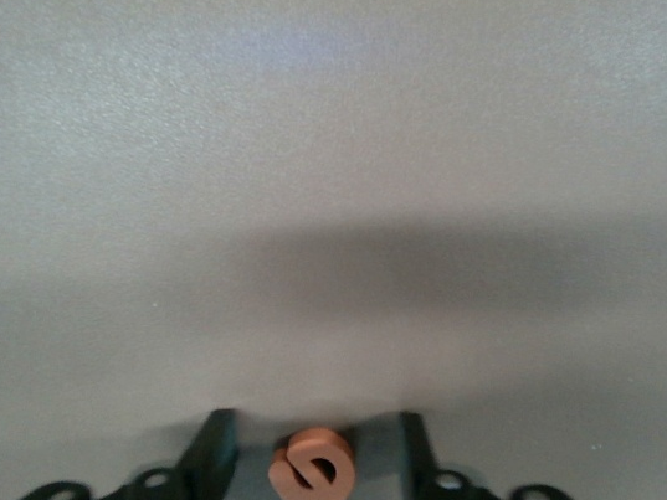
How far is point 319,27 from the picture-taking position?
139 millimetres

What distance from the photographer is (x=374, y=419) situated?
0.505 feet

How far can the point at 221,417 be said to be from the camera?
148mm

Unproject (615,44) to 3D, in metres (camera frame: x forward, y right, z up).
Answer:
(0.139, 0.083, 0.061)

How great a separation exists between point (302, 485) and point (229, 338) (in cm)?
5.2

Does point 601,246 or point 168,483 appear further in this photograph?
point 601,246

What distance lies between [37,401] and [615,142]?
197 millimetres

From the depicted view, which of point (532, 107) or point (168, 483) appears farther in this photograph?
point (532, 107)

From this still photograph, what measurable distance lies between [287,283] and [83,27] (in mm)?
92

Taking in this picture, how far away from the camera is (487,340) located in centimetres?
15.1

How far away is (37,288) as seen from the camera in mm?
148

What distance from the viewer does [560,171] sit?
0.473ft

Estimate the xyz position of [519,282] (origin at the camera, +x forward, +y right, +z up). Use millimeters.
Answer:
(149, 59, -10)

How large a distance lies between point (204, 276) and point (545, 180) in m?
0.108

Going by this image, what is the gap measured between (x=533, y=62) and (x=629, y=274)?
7.3 centimetres

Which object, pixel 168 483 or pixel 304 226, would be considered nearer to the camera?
pixel 168 483

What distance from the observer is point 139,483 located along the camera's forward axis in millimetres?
113

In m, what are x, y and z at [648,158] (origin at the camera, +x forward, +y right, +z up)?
(0.144, 0.097, 0.028)

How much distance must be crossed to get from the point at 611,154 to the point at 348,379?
0.107 meters

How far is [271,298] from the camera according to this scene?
149mm

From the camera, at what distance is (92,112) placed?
0.141 metres
